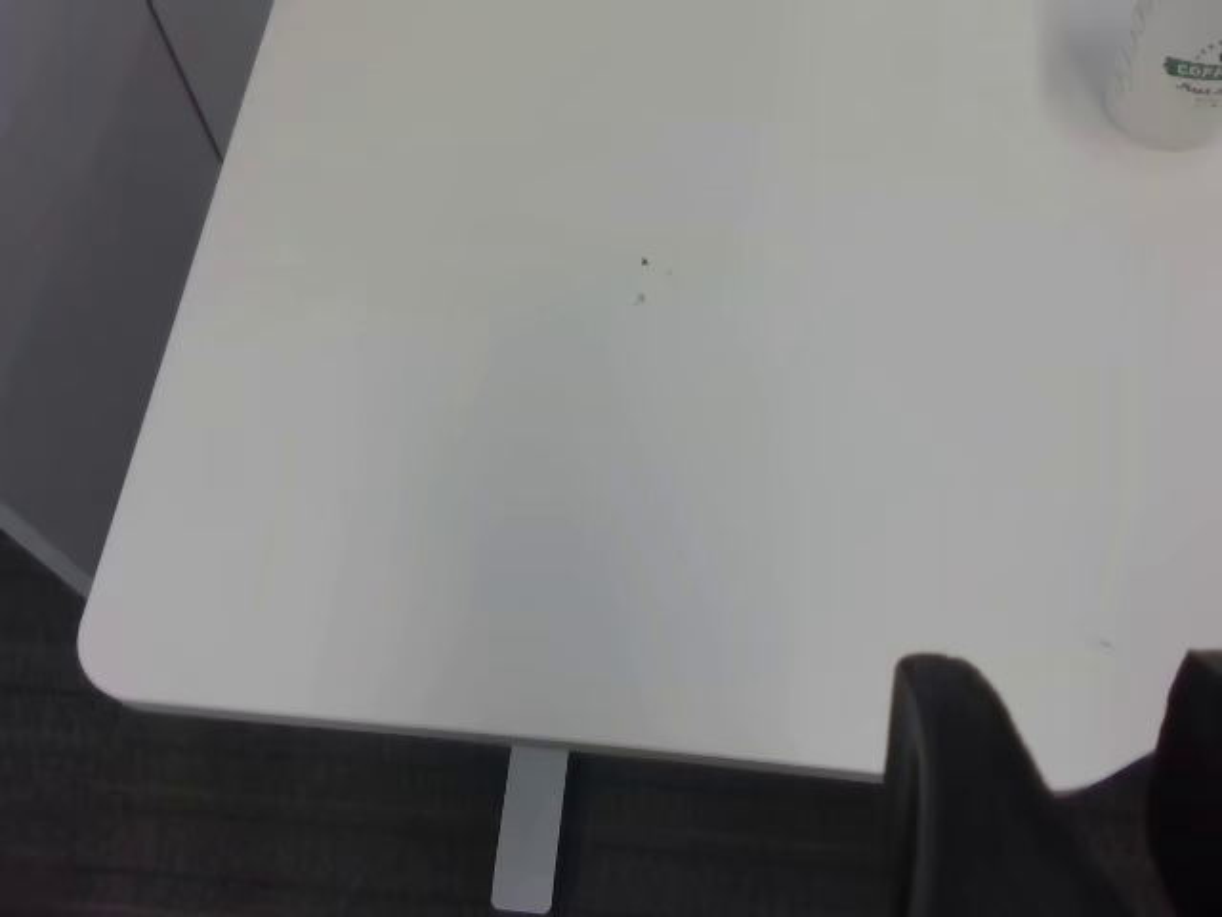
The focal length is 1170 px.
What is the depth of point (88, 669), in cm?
48.7
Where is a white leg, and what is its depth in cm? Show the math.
Pixel: (524, 879)
Edge pixels: (501, 827), (558, 833)
Size in pixels = √((558 - 501)² + (833 - 827)²) = 57 px
True size ≈ 6.3 cm
Distance = focal length × true size / size in pixels = 1170 × 6.3 / 57 = 129.3 cm
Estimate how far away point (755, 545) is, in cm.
50.3
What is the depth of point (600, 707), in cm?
47.4
